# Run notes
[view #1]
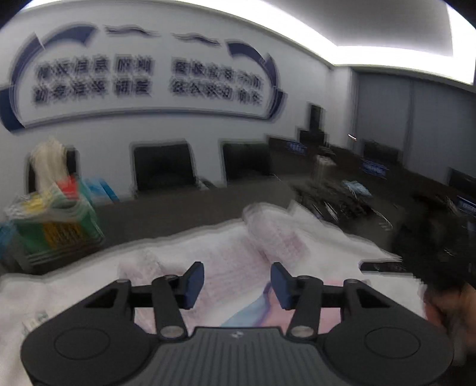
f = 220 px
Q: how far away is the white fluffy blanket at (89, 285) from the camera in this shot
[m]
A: 0.40 m.
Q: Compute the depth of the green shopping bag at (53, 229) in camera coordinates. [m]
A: 0.46 m.
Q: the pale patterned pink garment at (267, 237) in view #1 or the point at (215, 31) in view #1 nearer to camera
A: The pale patterned pink garment at (267, 237) in view #1.
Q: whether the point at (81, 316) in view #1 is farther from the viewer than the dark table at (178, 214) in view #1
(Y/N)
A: N.
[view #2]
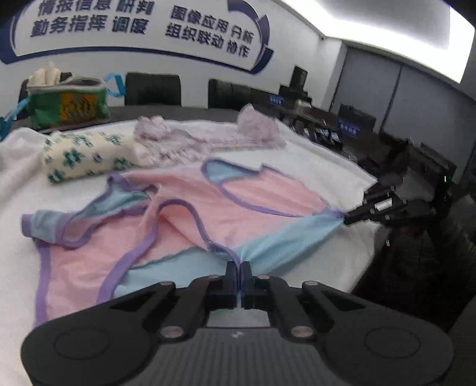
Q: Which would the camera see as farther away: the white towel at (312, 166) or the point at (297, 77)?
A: The point at (297, 77).
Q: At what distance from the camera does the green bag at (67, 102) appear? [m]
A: 0.45 m.
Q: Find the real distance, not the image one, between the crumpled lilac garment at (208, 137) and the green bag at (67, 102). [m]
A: 0.46 m.
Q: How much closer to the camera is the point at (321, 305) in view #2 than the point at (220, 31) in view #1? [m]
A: 2.07 m.
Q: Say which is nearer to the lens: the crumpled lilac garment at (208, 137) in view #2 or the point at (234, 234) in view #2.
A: The point at (234, 234) in view #2.
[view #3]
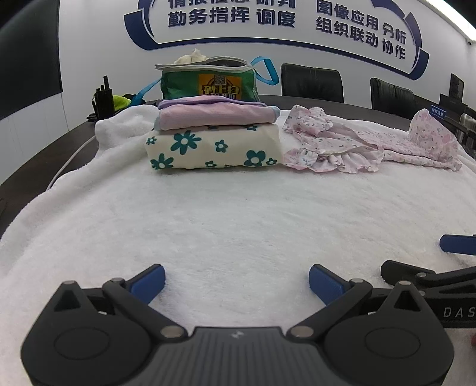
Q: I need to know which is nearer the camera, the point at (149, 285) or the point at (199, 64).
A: The point at (149, 285).
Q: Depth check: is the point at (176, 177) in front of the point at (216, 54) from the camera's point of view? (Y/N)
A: Y.
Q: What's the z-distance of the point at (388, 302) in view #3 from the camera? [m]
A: 0.07 m.
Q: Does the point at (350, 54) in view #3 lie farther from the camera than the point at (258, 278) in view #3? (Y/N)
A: Y.
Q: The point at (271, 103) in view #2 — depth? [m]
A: 2.83 m.
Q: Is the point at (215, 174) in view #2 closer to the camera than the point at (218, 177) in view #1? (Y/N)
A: Y.
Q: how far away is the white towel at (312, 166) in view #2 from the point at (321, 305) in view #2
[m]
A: 0.61 m.
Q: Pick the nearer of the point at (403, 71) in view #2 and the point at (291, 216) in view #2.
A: The point at (291, 216) in view #2.
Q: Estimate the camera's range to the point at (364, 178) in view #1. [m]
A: 2.10 m.
